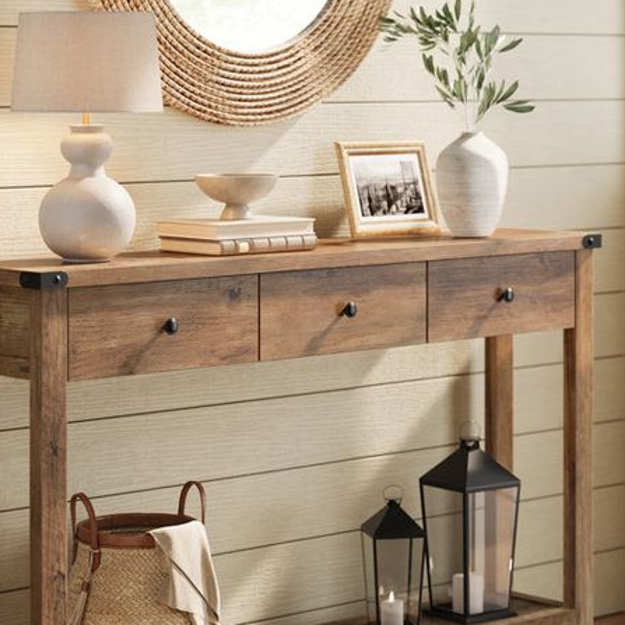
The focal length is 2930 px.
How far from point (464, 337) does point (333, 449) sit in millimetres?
539

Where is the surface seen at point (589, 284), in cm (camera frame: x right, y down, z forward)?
(57, -6, 602)

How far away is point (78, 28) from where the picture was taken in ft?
15.9

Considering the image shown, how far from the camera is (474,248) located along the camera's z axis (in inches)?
222

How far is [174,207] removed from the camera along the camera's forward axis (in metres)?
5.64

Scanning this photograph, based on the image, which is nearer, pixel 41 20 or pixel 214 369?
pixel 41 20

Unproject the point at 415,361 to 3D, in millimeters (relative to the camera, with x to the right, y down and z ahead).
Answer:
(223, 105, 6307)

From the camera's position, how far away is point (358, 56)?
236 inches

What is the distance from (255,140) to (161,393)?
1.82 feet

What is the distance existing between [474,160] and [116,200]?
104 centimetres

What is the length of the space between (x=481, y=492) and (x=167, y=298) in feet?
3.89

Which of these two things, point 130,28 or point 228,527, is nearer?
point 130,28

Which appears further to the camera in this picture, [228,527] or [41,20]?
[228,527]

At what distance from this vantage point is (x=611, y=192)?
6.88m

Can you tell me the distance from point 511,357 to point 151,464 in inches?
40.8

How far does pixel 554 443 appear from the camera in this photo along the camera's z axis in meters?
6.75

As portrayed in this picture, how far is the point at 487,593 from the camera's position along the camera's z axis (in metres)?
5.98

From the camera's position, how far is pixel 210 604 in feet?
17.0

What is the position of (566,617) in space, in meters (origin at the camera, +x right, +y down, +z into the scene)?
(0.53, 0.63, 6.09)

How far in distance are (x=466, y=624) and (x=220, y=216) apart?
974 millimetres

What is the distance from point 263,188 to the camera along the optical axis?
17.7 ft
